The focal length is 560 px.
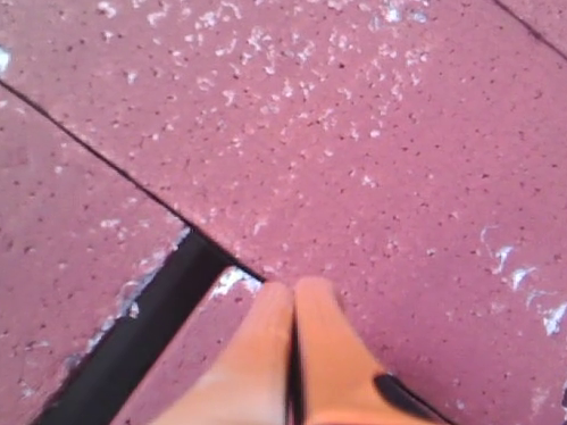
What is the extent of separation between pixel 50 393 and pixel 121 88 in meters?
0.09

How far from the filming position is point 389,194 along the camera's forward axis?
17.3cm

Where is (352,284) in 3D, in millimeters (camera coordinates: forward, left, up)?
(169, -21, -21)

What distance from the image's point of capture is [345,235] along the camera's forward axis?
6.67 inches

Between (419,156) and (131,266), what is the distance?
0.305 feet

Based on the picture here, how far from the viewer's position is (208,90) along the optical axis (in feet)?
0.55

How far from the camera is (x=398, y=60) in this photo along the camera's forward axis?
17.7 cm

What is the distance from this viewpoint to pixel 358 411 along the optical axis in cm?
7.3

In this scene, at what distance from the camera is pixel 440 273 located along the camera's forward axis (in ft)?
0.57

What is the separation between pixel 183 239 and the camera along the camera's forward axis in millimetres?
162

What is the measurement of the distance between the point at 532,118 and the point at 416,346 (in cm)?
8.3

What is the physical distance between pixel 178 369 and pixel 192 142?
0.210 ft

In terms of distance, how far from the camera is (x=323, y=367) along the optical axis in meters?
0.08

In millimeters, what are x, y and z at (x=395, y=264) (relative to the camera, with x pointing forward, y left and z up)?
(171, -34, -16)

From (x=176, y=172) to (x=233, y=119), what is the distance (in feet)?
0.08

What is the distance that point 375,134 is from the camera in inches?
6.84

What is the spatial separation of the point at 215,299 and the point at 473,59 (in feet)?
0.37

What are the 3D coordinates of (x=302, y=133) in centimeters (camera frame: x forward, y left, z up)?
(17.0, -0.6, 2.4)
